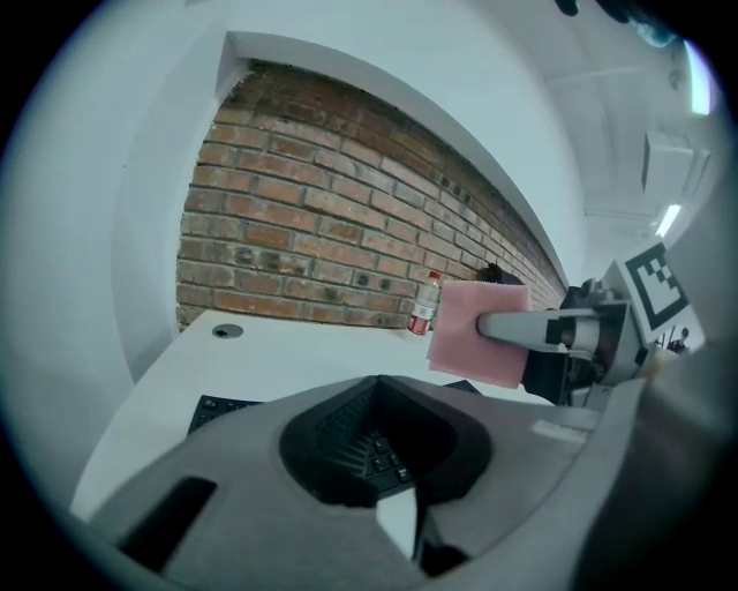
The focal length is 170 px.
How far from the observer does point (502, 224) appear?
741 millimetres

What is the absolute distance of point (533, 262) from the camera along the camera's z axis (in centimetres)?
102.8

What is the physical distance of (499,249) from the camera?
2.546ft

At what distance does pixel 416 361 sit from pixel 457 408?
37.6 cm

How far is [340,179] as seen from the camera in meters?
0.409

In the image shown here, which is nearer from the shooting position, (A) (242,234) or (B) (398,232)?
(A) (242,234)

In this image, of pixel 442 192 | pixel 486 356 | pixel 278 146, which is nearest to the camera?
pixel 486 356

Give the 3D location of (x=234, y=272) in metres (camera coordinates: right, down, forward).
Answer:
(-0.345, -0.052, 0.361)

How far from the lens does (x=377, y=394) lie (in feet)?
0.330

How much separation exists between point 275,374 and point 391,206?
0.508 meters

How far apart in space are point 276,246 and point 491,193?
2.960 ft

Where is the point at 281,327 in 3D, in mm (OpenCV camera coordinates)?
(-231, 82, 401)

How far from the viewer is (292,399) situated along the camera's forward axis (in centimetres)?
7.4

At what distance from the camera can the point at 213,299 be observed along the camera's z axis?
1.152 ft

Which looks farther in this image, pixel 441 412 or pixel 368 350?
pixel 368 350

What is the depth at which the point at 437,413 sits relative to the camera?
0.063m

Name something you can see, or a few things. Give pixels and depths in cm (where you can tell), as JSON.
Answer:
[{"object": "cloth", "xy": [473, 341], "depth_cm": 15.8}, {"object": "keyboard", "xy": [220, 410]}]

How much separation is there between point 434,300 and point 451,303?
337 mm
